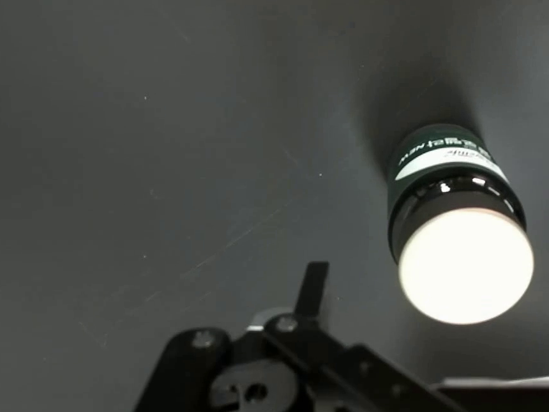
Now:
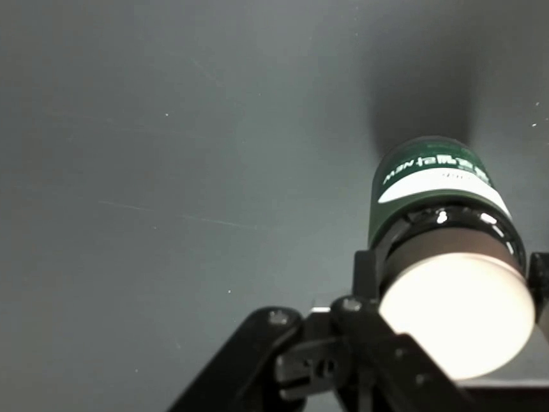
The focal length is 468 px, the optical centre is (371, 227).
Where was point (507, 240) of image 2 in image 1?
moved
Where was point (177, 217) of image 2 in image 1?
out of view
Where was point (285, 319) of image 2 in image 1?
on the gripper
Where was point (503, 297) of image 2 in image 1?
moved
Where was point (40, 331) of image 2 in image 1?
[4, 74]
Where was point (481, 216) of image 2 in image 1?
moved
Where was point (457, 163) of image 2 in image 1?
moved
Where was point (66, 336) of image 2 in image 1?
[39, 71]
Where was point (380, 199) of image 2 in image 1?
moved
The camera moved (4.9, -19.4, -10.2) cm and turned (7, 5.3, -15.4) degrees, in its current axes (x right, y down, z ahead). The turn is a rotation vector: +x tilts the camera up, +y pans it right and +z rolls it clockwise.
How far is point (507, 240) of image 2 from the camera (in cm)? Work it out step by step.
In image 1: it moved, so can't triangulate
Depth: about 17.6 cm
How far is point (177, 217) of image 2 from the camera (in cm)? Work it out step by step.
In image 1: out of view, so can't triangulate
Depth: about 32.9 cm
